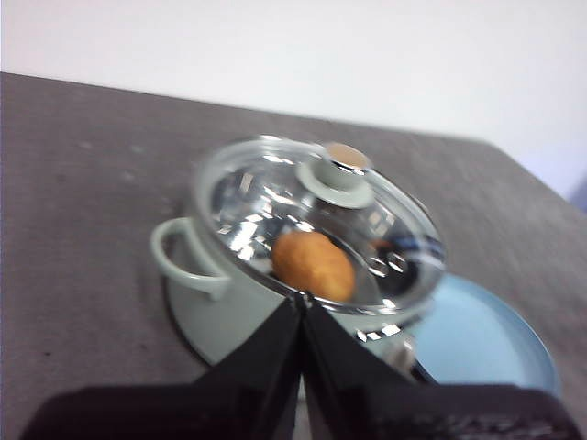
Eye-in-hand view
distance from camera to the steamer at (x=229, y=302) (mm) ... 307
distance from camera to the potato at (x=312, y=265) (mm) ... 370
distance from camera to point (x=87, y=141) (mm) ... 594
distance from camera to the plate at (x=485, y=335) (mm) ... 517
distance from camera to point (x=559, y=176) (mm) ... 1496
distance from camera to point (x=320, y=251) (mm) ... 380
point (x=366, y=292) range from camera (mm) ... 438
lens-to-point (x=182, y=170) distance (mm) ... 608
